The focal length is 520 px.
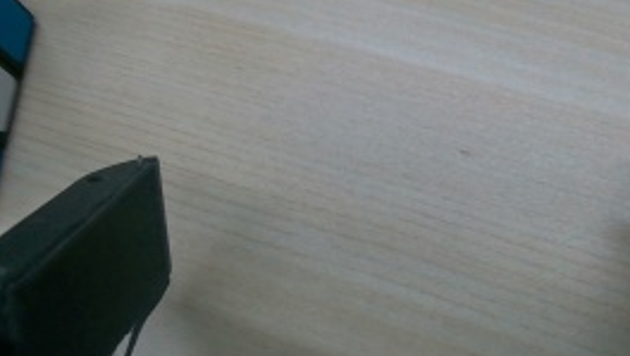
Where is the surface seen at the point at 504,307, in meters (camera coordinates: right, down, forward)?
(0.035, 0.024, 0.093)

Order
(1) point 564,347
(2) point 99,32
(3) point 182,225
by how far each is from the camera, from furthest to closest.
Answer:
(2) point 99,32 > (3) point 182,225 > (1) point 564,347

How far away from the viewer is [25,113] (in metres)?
0.126

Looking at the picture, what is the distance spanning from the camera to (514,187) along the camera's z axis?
3.99 inches

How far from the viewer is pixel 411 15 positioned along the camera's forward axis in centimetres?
12.1

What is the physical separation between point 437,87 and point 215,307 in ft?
0.212

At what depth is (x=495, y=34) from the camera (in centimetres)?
11.6

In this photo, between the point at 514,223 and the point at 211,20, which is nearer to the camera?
the point at 514,223

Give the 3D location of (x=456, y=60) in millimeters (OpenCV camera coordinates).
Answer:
(33, -27, 114)

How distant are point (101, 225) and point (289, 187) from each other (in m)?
0.045

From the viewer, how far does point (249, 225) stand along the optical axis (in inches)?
4.22

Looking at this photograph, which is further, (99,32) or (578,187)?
(99,32)

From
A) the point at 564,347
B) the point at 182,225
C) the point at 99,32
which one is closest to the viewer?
the point at 564,347

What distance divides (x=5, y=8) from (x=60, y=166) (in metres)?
0.040

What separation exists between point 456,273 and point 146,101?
0.258ft

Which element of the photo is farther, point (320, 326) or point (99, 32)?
point (99, 32)

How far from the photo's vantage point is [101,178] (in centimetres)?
7.7

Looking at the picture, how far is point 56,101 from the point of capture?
126mm

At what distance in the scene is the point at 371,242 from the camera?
102 mm

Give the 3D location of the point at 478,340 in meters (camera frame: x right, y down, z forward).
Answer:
(0.029, 0.029, 0.092)

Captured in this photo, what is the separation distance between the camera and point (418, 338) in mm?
94

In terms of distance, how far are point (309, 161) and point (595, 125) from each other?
0.200ft

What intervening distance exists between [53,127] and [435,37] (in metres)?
0.090
